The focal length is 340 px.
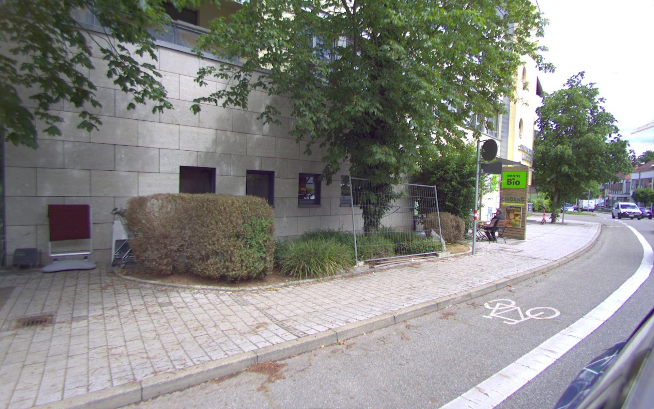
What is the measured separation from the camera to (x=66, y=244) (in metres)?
6.36

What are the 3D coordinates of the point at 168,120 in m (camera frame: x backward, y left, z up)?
(-7.20, 3.29, 1.64)

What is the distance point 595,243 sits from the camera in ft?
43.2

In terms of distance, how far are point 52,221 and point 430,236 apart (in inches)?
391

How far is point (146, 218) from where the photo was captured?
5388 mm

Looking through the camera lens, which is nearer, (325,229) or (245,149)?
(245,149)

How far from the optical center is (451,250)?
1008cm

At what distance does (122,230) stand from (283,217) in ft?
12.2

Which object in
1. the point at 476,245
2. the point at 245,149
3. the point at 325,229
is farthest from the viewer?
the point at 476,245

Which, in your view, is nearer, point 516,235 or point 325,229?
point 325,229

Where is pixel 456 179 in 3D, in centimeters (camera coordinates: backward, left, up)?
(-1134, -449, 67)

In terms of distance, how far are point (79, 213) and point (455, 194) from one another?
10575 mm

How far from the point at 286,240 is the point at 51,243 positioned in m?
4.27

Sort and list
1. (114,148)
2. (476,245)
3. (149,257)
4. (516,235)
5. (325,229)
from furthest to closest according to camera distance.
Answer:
(516,235) > (476,245) > (325,229) > (114,148) > (149,257)

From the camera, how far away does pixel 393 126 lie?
7.85 m

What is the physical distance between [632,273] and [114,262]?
36.6ft

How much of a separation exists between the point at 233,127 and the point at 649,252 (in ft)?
44.2

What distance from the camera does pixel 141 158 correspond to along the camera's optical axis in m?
6.97

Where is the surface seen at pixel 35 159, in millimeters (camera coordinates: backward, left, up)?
(-6074, 5151, 712)

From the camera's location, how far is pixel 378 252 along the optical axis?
7.85m

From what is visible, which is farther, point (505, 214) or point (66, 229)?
point (505, 214)

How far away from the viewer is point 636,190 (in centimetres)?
6418

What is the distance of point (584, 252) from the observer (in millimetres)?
10995
